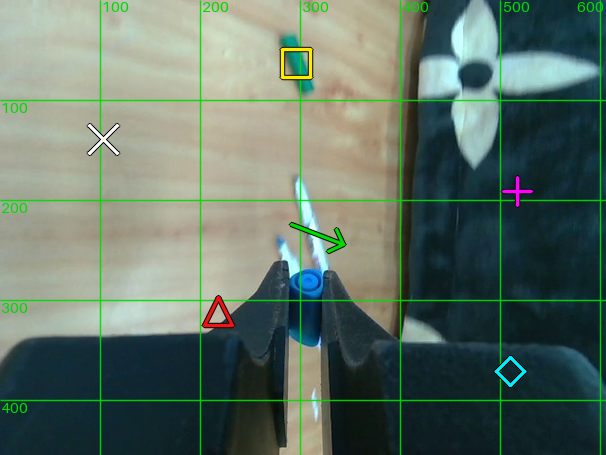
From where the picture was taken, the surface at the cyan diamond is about 33 millimeters away.
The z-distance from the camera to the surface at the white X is 197 millimeters.
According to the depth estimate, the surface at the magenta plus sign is 287 millimeters from the camera.
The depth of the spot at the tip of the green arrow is 319 millimeters.
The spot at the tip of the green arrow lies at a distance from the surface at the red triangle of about 123 millimeters.
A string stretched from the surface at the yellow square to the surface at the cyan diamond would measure 270 millimeters.
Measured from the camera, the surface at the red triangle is 246 millimeters away.
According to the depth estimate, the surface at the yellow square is 266 millimeters from the camera.
